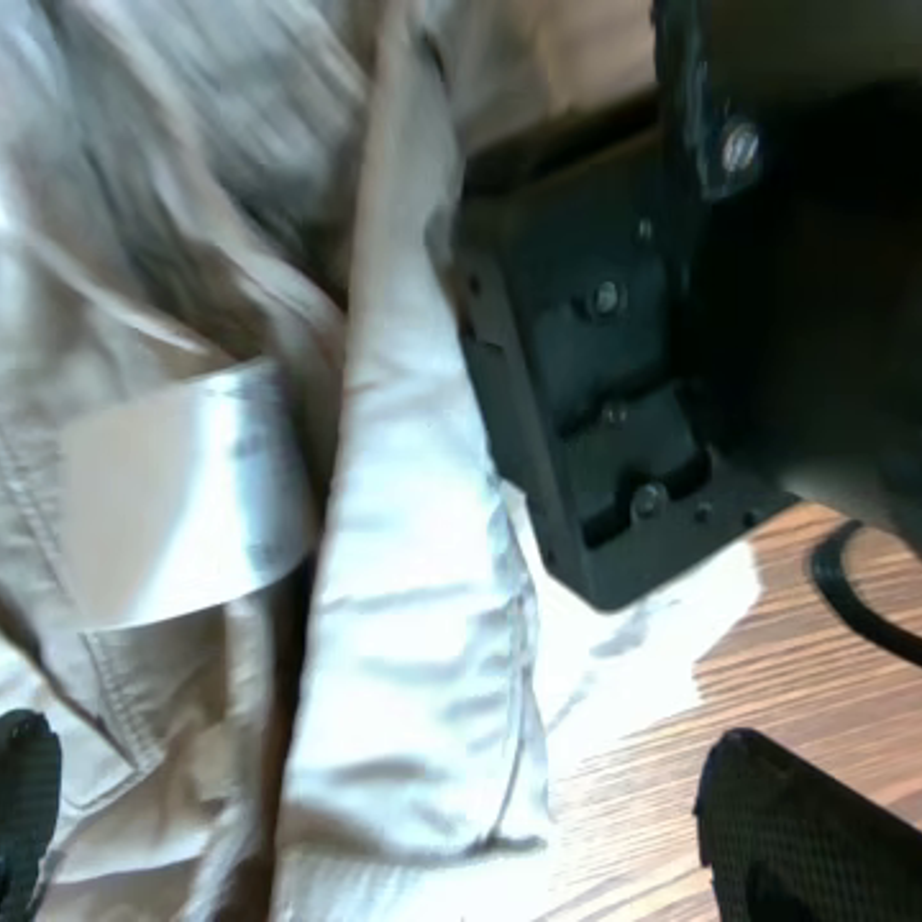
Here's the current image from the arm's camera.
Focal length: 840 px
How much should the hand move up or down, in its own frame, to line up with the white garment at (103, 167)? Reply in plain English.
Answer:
Offset is 49 mm up.
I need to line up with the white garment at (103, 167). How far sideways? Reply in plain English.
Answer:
66 mm to the left, approximately.
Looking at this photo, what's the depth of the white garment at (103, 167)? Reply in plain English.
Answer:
Roughly 194 mm.
